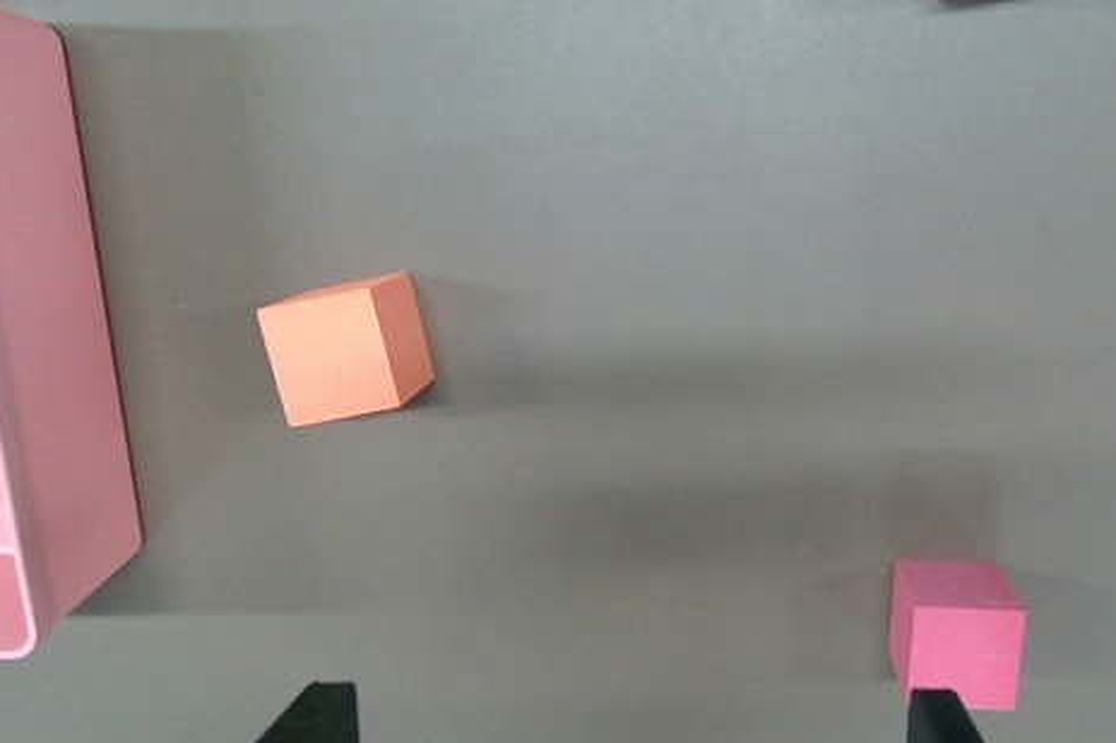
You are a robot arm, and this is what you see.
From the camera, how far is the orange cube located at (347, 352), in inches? Roughly 18.2 in.
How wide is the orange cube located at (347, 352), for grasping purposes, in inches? It measures about 3.0 in.
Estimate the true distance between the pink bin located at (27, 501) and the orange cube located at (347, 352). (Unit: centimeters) Roughly 16.8 cm.
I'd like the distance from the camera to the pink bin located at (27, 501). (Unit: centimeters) It's roughly 44.8 cm from the lens.
